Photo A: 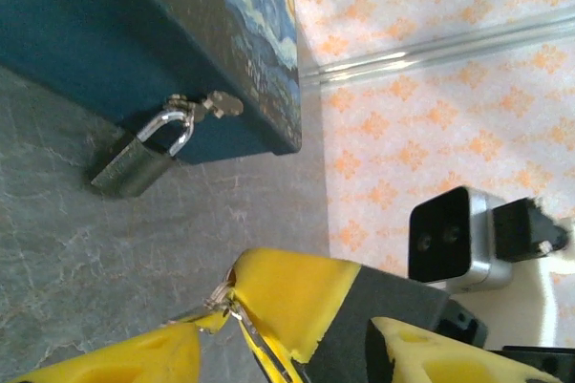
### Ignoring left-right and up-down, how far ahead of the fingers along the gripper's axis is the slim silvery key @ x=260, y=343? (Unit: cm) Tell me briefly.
Estimated 1.5 cm.

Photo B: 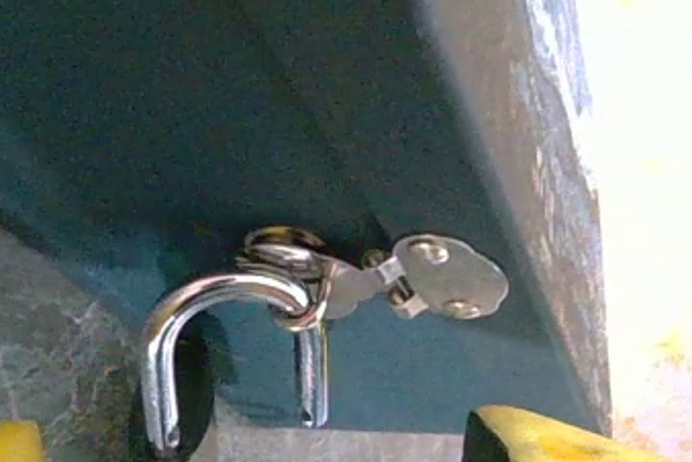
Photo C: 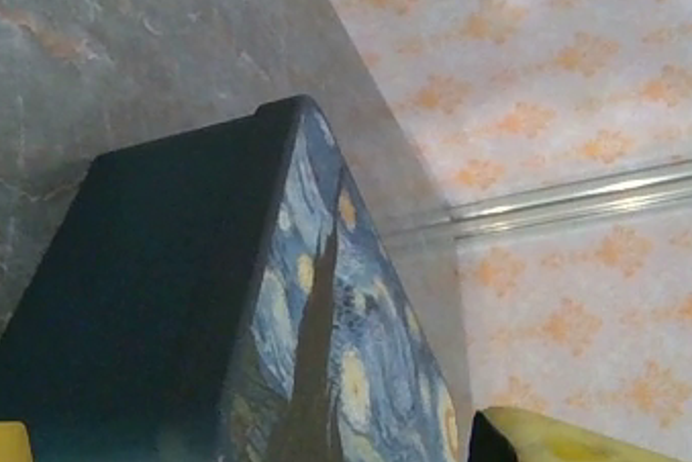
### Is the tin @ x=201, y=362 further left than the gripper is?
Yes.

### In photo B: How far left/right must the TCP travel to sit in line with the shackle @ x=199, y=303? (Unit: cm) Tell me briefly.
0.8 cm to the left or so.

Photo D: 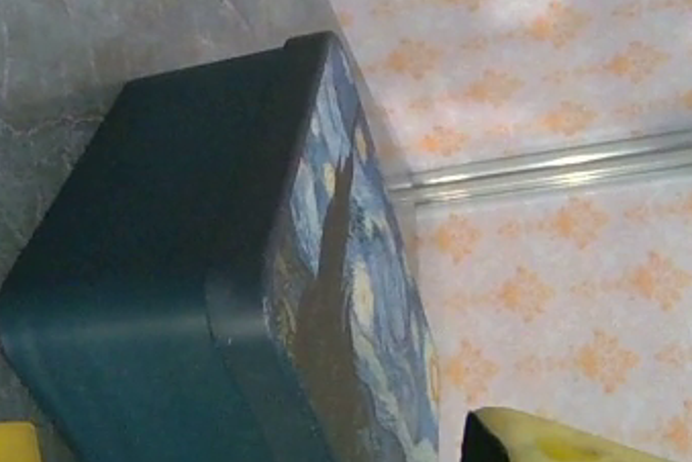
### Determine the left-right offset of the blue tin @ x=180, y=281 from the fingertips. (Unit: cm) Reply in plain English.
1.8 cm to the left to line up with the blue tin @ x=180, y=281.

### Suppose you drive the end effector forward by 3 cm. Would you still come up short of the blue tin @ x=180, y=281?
Yes.

